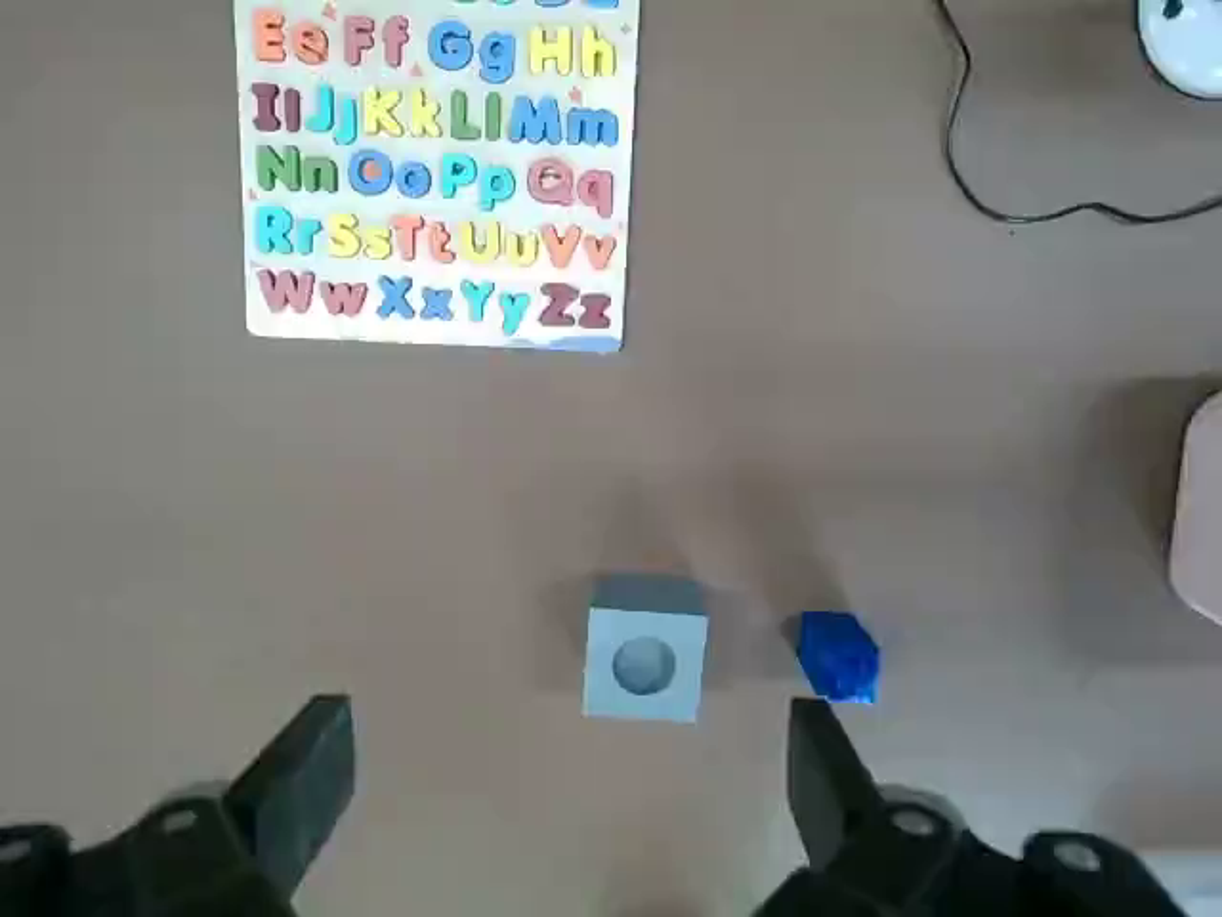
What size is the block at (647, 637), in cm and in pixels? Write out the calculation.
Physical span ≈ 11.7 cm
Edges: (641, 719), (652, 575)
Apparent span = √((652 - 641)² + (719 - 575)²) = 144 px
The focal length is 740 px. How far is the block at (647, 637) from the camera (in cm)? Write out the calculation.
Distance = focal length × physical span / apparent span = 740 × 11.7 / 144 = 60.1 cm
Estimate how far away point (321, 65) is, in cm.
55.2
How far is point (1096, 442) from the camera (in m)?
0.61
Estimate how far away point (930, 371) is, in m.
0.60
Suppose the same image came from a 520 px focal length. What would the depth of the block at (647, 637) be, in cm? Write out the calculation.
Distance = focal length × physical span / apparent span = 520 × 11.7 / 144 = 42.2 cm
